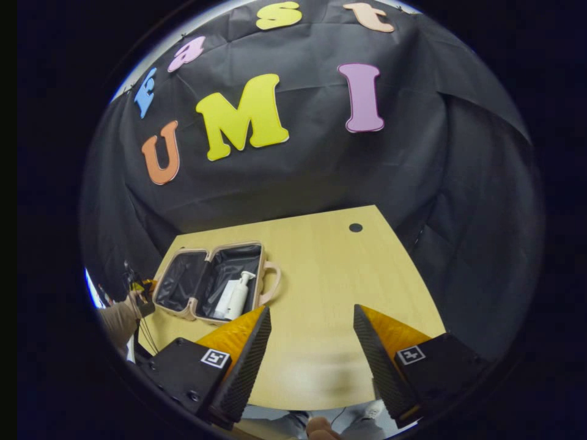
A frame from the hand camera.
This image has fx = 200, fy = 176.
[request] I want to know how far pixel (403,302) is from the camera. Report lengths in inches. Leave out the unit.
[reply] 17.8
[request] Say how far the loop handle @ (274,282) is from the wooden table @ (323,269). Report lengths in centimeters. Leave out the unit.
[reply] 16.5
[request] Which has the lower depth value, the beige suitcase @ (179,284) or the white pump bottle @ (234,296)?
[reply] white pump bottle
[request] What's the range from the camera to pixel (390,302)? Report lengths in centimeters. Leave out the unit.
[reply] 46.7
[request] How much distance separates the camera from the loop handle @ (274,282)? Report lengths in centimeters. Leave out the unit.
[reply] 60.4
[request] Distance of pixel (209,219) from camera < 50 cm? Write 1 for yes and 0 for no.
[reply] 0
